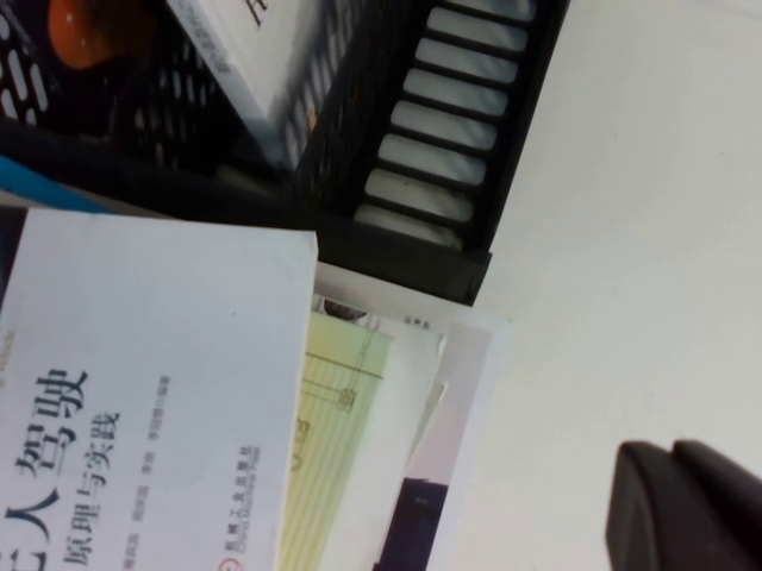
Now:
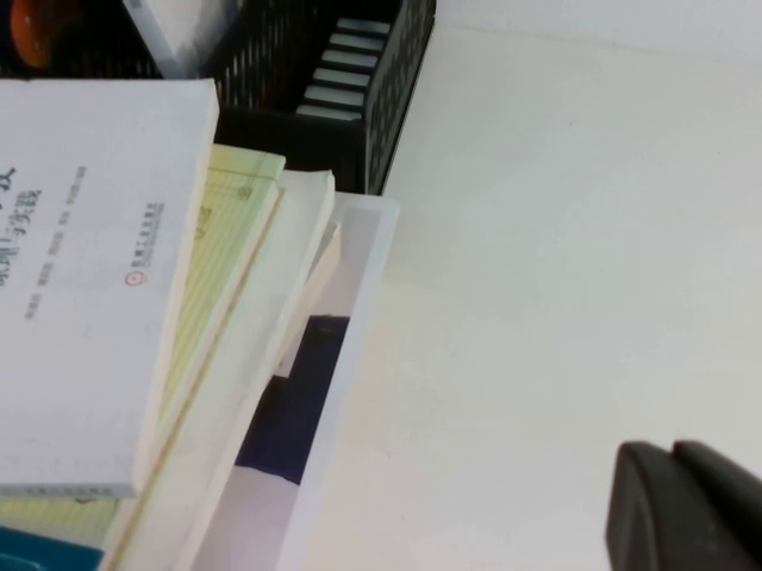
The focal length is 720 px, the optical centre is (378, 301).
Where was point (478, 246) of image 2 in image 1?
[591, 334]
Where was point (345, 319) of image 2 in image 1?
[444, 488]
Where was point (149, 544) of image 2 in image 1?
out of view
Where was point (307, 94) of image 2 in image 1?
[407, 84]
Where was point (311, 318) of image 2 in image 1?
[405, 482]
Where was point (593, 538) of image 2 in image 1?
out of view
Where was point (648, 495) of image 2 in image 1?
on the gripper
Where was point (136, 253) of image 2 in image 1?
[229, 529]
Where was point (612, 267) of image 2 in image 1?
[742, 376]
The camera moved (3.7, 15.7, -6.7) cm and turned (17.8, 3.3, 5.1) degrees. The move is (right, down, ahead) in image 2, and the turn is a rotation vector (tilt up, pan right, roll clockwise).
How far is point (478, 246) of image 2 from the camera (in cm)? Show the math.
Same point in image 1: (591, 334)
Lens distortion: small
Without the rotation = (591, 334) rotated by (-17.8, -3.3, -5.1) degrees = (570, 548)
Parallax in y = 548 - 246 = 302 px
Pixels from centre = 548 - 301 = 247 px
Depth = (focal length × move down - pixels from centre × move ahead) / parallax = (720 × 15.7 - 247 × (-6.7)) / 302 = (11304 - (-1654.9)) / 302 = 12958.9 / 302 = 42.9 cm
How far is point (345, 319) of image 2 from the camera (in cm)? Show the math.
Same point in image 1: (444, 488)
Lens distortion: small
Without the rotation = (444, 488) rotated by (-17.8, -3.3, -5.1) degrees = (438, 749)
Parallax in y = 749 - 319 = 430 px
Pixels from centre = 749 - 301 = 448 px
Depth = (focal length × move down - pixels from centre × move ahead) / parallax = (720 × 15.7 - 448 × (-6.7)) / 430 = (11304 - (-3001.6)) / 430 = 14305.6 / 430 = 33.3 cm
